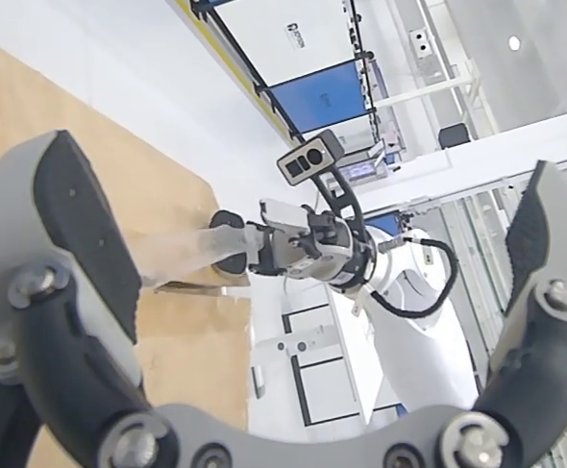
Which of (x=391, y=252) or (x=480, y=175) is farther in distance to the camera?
(x=480, y=175)

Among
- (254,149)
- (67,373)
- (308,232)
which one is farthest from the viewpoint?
(254,149)

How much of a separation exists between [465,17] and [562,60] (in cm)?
159.2

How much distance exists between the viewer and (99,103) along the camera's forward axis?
1728mm

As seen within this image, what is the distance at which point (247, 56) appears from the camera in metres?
3.607

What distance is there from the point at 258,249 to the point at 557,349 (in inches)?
15.06

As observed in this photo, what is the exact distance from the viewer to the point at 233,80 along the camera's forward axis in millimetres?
3586

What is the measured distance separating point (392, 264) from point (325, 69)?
377.0cm

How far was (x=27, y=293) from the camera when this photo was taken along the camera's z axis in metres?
0.080

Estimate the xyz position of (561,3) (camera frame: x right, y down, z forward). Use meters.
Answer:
(3.416, -2.775, 4.988)

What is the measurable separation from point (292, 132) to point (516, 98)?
3.349m

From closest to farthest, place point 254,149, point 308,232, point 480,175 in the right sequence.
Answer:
point 308,232
point 254,149
point 480,175

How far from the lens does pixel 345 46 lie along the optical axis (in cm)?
366.2

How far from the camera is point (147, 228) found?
1.118 feet

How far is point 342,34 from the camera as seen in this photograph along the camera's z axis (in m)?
3.477

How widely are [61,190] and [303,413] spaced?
3.332 metres

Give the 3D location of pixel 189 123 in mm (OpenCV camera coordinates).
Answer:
(-530, -621, 2562)

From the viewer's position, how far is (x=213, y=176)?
2735mm

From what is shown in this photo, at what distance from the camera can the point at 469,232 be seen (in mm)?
7042

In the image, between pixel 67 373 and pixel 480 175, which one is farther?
pixel 480 175

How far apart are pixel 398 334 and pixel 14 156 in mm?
439

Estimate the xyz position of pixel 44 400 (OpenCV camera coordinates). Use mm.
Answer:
(-35, 24, 74)
